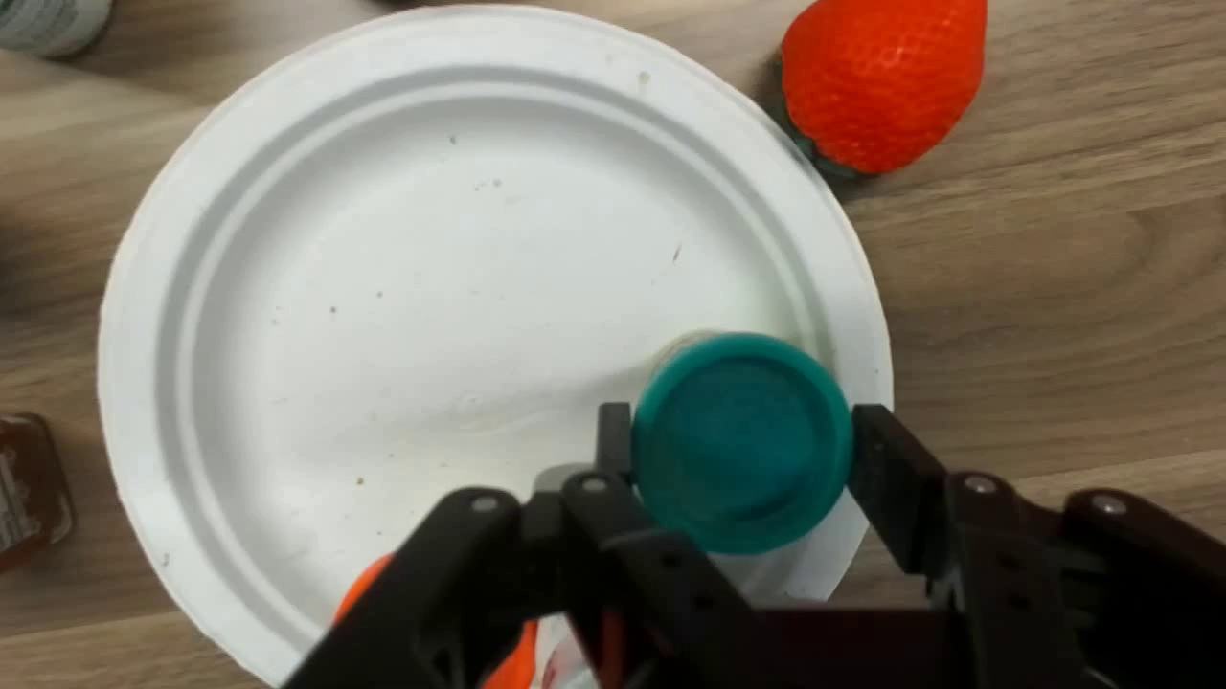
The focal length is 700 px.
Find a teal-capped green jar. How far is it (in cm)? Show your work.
Pixel: (742, 414)
Edge pixels: (739, 554), (744, 333)
Size in pixels = √((744 - 739)² + (554 - 333)²) = 221 px
True size ≈ 5.1 cm
Depth = focal length · true size / size in pixels = 700 · 5.1 / 221 = 16.2 cm
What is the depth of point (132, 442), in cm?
19.7
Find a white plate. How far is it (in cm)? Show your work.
Pixel: (487, 197)
Edge pixels: (109, 450), (785, 139)
Size in pixels = √((785 - 109)² + (450 - 139)²) = 744 px
True size ≈ 20.3 cm
Depth = focal length · true size / size in pixels = 700 · 20.3 / 744 = 19.1 cm
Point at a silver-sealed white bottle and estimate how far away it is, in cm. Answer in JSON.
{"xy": [49, 27], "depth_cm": 17.7}
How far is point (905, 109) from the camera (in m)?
0.155
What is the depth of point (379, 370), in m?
0.211
